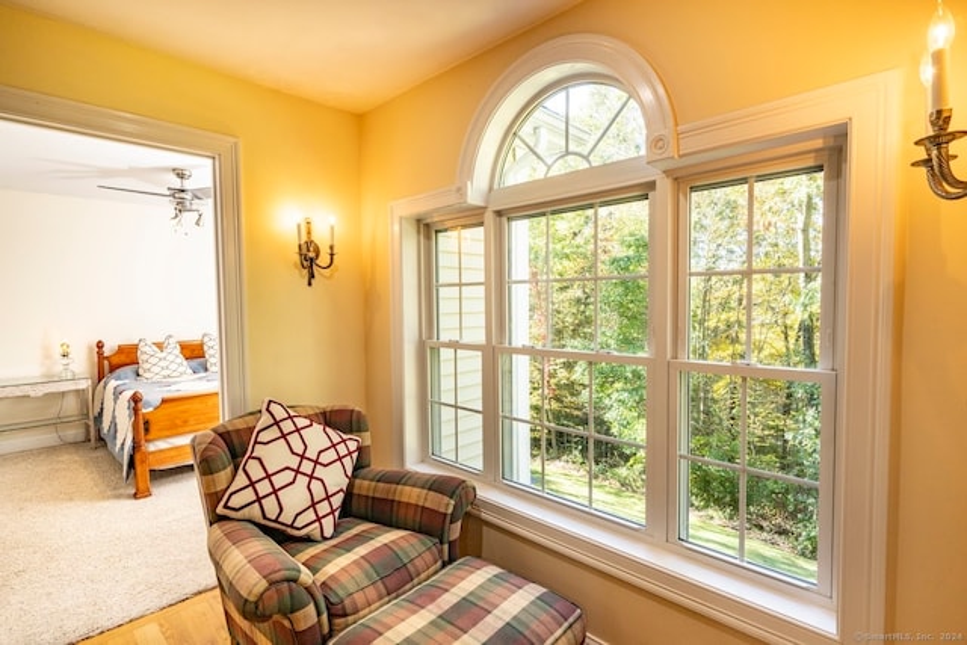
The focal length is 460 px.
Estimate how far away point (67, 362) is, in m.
4.72
